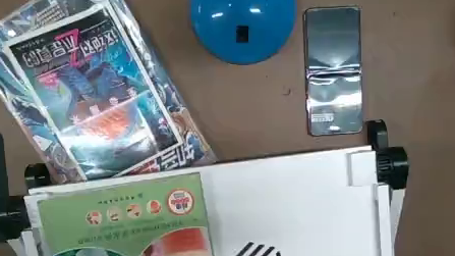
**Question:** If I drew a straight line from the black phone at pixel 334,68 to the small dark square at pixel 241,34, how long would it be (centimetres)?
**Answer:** 13.4 cm

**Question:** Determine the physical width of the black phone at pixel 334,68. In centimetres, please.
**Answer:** 7.6 cm

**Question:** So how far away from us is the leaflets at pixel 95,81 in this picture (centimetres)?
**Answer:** 51.4 cm

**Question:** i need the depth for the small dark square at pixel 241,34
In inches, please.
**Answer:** 19.5 in

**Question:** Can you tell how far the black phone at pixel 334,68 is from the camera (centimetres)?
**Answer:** 53.3 cm

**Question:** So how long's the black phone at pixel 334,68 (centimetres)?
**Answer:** 16.8 cm

